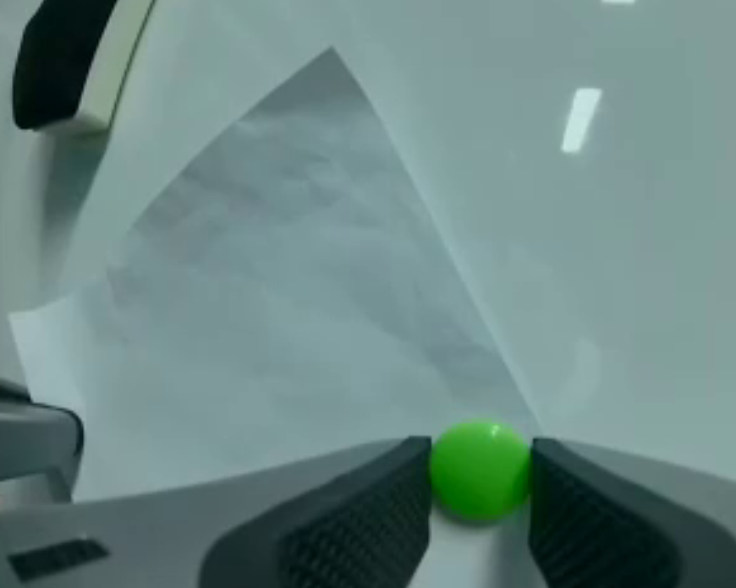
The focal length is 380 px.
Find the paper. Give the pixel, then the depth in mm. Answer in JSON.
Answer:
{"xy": [282, 239], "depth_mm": 133}

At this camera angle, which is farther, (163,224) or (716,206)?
(163,224)

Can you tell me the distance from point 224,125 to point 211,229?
4.1 centimetres

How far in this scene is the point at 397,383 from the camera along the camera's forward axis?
117 mm

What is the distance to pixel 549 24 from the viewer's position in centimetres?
9.7

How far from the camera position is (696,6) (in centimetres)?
7.6

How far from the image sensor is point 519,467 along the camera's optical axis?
10.4 centimetres

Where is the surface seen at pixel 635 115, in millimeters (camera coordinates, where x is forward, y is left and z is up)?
(88, -78, 54)

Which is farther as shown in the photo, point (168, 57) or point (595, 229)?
point (168, 57)

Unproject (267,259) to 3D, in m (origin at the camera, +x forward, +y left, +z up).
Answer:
(0.135, 0.035, 0.011)

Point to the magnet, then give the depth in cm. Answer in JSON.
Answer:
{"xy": [478, 472], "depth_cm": 10.7}

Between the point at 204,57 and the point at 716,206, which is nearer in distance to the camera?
the point at 716,206

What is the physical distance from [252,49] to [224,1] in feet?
0.138

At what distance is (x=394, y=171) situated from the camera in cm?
11.7

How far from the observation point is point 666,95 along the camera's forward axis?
83 mm

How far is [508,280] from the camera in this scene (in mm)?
104

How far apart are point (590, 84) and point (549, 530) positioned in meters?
0.134

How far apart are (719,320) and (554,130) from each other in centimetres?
7.6

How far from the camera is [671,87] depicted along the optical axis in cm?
8.2
